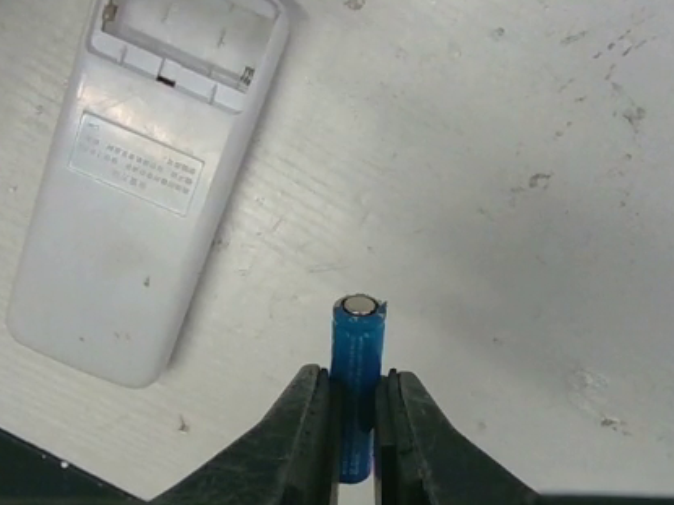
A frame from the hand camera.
how far the blue battery seen at (358,333) from the spot at pixel (439,351)
In millimetres, please. Number only.
113
Does the gap between the lens and the blue battery seen at (358,333) exceed 100 mm? Reply YES or NO.
YES
Estimate depth: the spot at pixel (439,351). In millimetres, please. Number only.
238
Report the depth value at the spot at pixel (142,143). In millimetres, please. Number only.
212
the depth at the spot at pixel (263,284) in millimetres? Number only.
238
How far away from the viewer does the spot at pixel (424,176) sit in millimetres? Number only.
223
